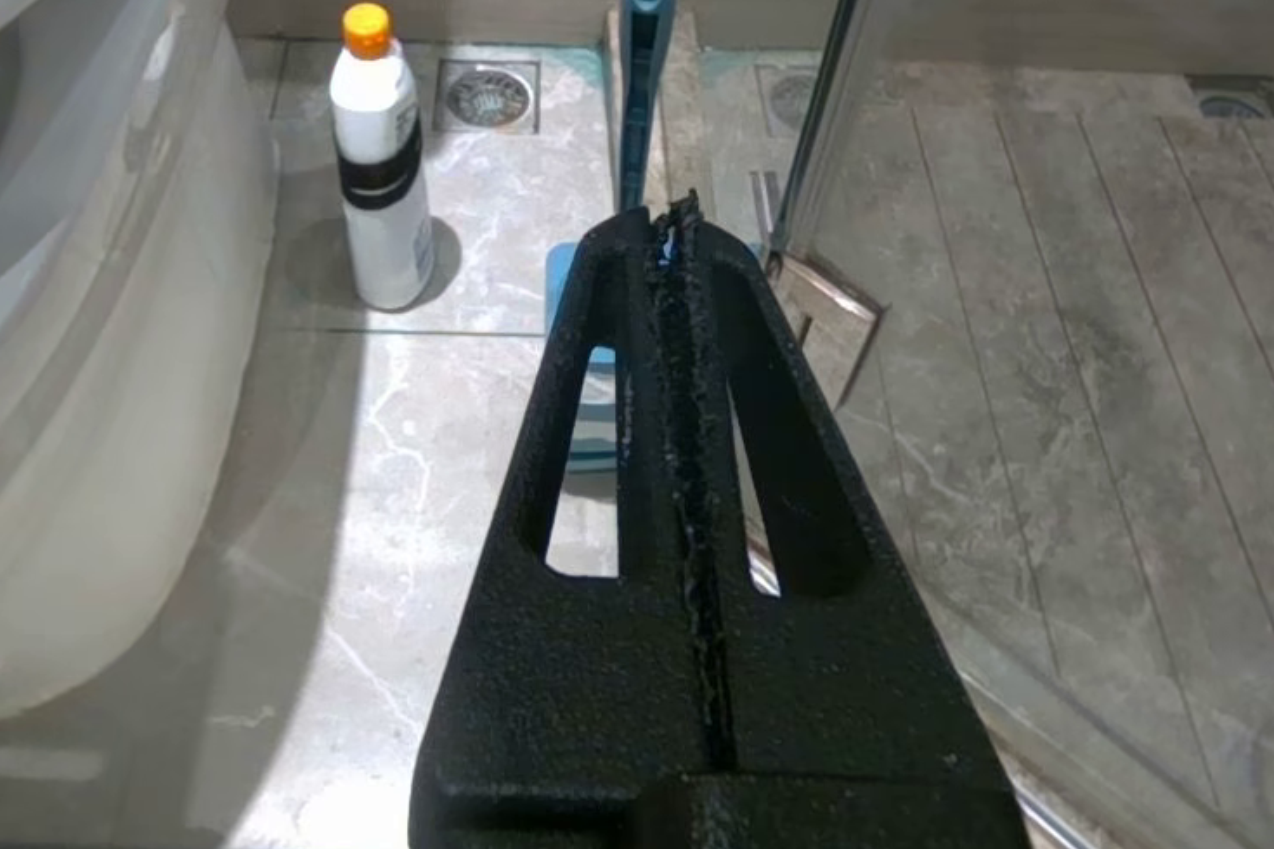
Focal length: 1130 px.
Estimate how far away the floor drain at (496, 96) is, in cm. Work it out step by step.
Physical span ≈ 8.1 cm
Endpoints: (440, 94), (535, 98)
Span in pixels = √((535 − 440)² + (98 − 94)²) = 95 px
Depth = focal length × physical span ÷ span in pixels = 1130 × 8.1 ÷ 95 = 96.3 cm
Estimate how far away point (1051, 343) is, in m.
0.447
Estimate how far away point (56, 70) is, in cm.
47.1
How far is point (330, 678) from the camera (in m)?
0.678
